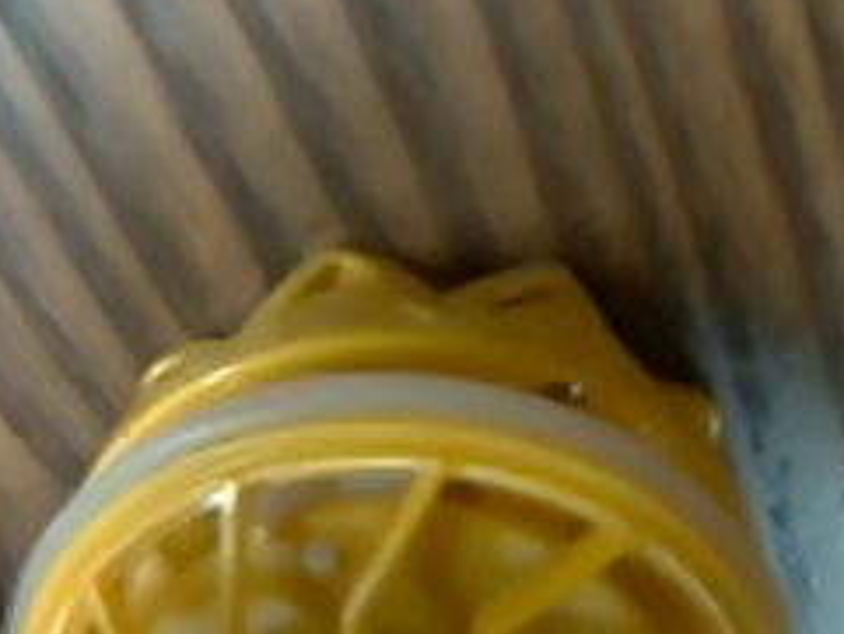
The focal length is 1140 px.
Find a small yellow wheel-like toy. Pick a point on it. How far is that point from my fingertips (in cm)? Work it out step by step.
Where the fingertips would meet: pixel (513, 576), depth ≈ 9.5 cm
Small yellow wheel-like toy: pixel (411, 572), depth ≈ 7.4 cm
Ahead = object depth - fingertip depth = 7.4 - 9.5 = -2.1 cm
Right of the fingertips ≈ -0.6 cm
Down from the fingertips ≈ -0.8 cm
Straight-line distance = sqrt(ahead^2 + right^2 + down^2) = sqrt((-2.1)^2 + (-0.6)^2 + (-0.8)^2) = 2.3 cm
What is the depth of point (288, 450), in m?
0.070
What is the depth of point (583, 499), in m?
0.070
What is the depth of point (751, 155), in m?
0.086
